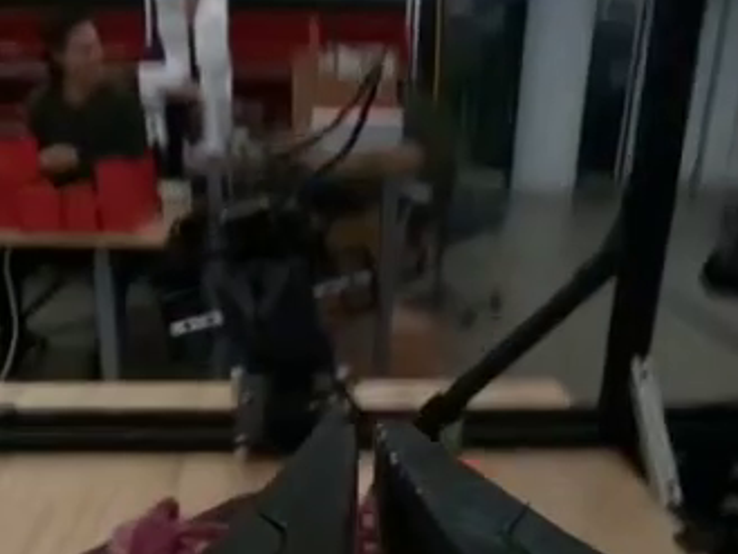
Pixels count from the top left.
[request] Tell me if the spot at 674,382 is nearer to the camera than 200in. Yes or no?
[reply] Yes
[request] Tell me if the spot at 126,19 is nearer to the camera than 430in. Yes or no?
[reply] Yes
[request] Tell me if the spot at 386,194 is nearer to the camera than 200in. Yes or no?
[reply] Yes
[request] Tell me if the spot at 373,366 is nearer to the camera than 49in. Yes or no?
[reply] No
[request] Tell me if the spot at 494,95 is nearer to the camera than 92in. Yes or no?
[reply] No
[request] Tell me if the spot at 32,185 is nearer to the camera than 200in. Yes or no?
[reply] Yes
